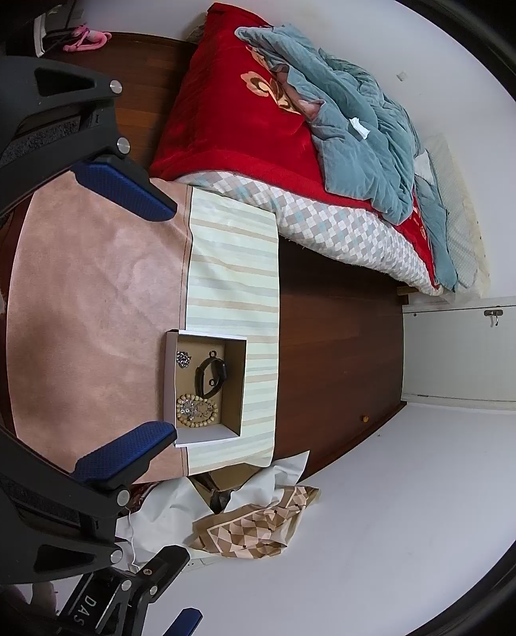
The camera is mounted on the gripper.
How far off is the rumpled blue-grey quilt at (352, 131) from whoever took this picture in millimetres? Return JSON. {"value_mm": 579}
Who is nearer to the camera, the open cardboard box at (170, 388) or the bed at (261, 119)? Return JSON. {"value": "open cardboard box"}
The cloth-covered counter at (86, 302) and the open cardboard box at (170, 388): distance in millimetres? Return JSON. {"value_mm": 192}
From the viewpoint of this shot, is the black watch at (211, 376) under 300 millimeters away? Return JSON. {"value": false}
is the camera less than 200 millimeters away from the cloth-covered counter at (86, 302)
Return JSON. {"value": false}
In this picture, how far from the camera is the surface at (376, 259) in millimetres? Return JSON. {"value_mm": 850}
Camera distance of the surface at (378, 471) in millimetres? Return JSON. {"value_mm": 1020}
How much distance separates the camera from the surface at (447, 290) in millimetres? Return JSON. {"value_mm": 1452}
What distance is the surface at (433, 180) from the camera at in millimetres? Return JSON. {"value_mm": 1387}
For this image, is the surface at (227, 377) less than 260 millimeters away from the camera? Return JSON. {"value": false}
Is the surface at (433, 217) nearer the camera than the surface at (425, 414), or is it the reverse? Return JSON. {"value": "surface at (433, 217)"}
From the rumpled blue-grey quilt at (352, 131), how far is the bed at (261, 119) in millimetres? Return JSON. {"value_mm": 363}
